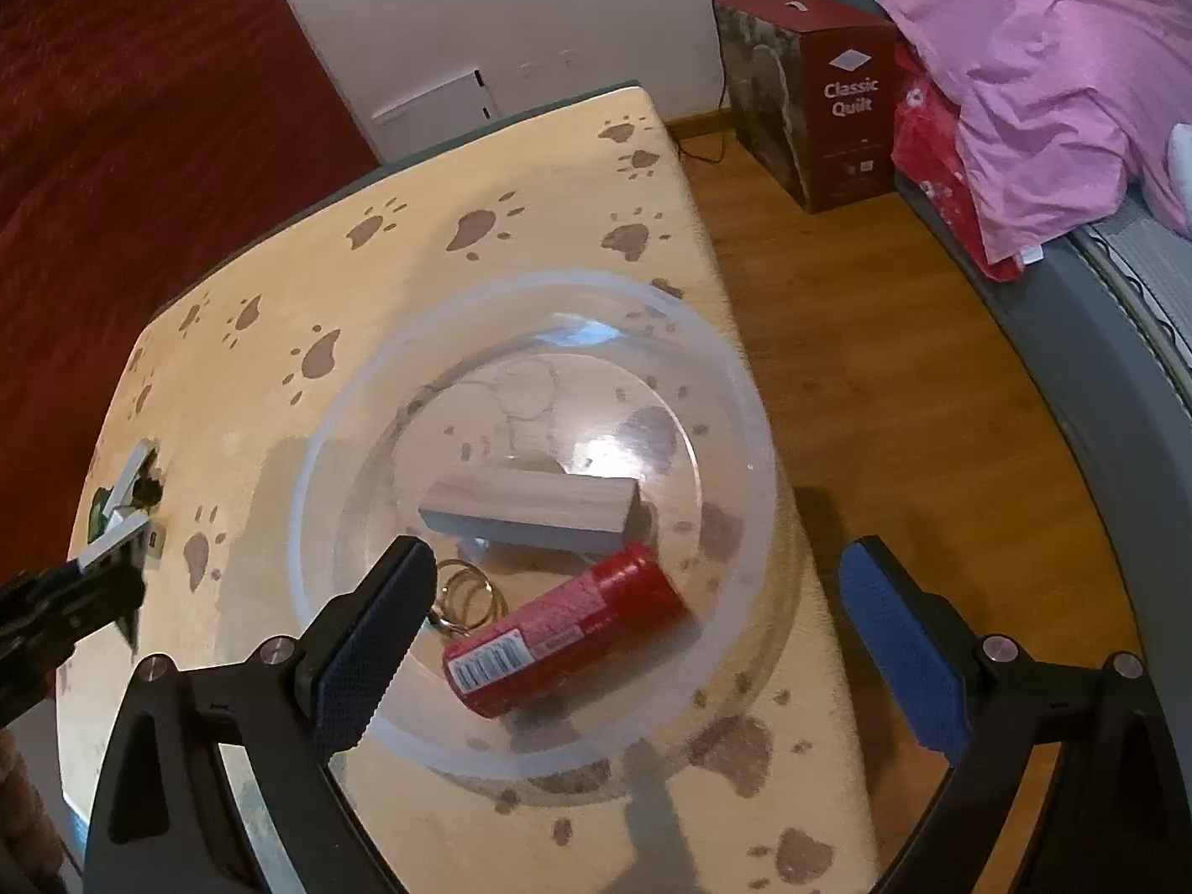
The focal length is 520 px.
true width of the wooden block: 3.0 centimetres
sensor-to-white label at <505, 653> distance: 15.7 centimetres
